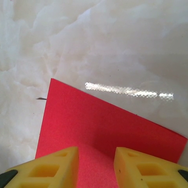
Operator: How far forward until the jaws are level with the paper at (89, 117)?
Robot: Around 1.6 centimeters to go.
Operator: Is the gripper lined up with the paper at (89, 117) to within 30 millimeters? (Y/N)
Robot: Y
